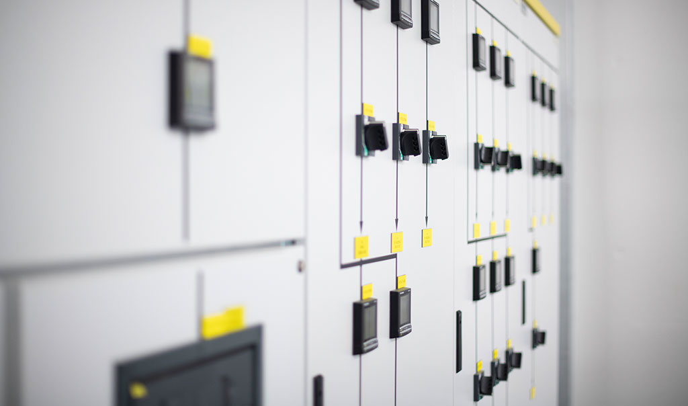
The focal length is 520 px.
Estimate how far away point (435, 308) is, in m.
1.116
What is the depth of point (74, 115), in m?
0.559
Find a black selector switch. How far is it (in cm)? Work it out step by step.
Pixel: (369, 136)
Edges: (367, 115), (371, 155)
Size in pixels = √((371 − 367)² + (155 − 115)²) = 40 px
True size ≈ 6.8 cm
Distance from the camera = focal length × true size ÷ size in pixels = 520 × 6.8 ÷ 40 = 88.4 cm
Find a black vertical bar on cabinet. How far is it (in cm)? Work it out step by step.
Pixel: (458, 341)
Edges: (458, 310), (458, 372)
Size in pixels = 372 − 310 = 62 px
True size ≈ 14.3 cm
Distance from the camera = focal length × true size ÷ size in pixels = 520 × 14.3 ÷ 62 = 119.9 cm
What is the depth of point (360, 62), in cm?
90.0
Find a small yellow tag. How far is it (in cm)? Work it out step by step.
Pixel: (222, 322)
Edges: (201, 331), (242, 314)
Size in pixels = √((242 − 201)² + (331 − 314)²) = 44 px
True size ≈ 5.9 cm
Distance from the camera = focal length × true size ÷ size in pixels = 520 × 5.9 ÷ 44 = 69.7 cm
